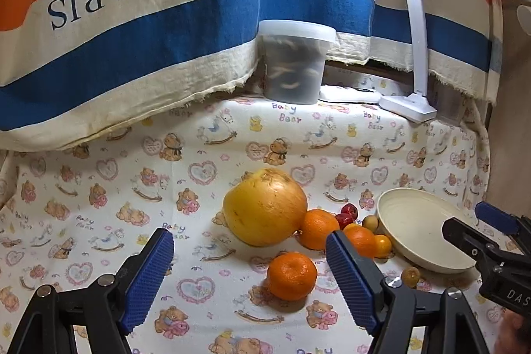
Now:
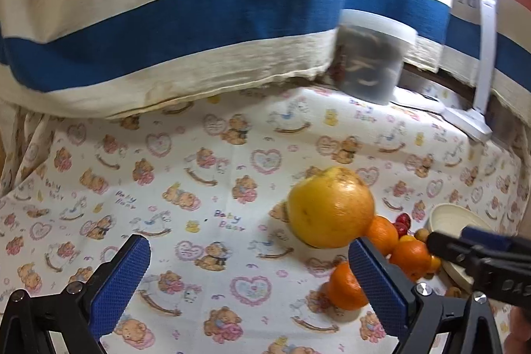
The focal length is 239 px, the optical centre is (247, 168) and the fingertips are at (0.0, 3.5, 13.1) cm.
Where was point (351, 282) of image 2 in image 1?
[286, 273]
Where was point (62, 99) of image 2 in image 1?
[21, 136]
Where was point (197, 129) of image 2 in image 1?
[138, 151]
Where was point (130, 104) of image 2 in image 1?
[76, 135]
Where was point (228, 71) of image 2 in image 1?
[153, 96]
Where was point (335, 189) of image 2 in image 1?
[260, 188]
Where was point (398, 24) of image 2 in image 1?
[313, 26]
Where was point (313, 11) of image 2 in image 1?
[224, 29]
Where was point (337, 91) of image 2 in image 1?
[261, 98]
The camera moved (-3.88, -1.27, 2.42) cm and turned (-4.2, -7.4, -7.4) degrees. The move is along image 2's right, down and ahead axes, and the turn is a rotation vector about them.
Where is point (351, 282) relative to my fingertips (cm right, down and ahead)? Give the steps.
Match in image 1: (286, 273)
Lens distortion: too large to triangulate
Depth ≈ 16.5 cm
Right of the camera ≈ 8.5 cm
Down from the camera ≈ 9.3 cm
Offset = (right, down, depth) - fingertips = (8.5, 9.3, 16.5) - (0.0, 3.5, 13.1) = (8.5, 5.8, 3.4) cm
Is that point where the fingertips would close? no
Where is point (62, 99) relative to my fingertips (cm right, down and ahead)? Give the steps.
Match in image 1: (21, 136)
Lens distortion: too large to triangulate
Depth ≈ 17.7 cm
Right of the camera ≈ -18.3 cm
Down from the camera ≈ -6.8 cm
Offset = (right, down, depth) - fingertips = (-18.3, -6.8, 17.7) - (0.0, 3.5, 13.1) = (-18.3, -10.3, 4.6) cm
Is that point where the fingertips would close? no
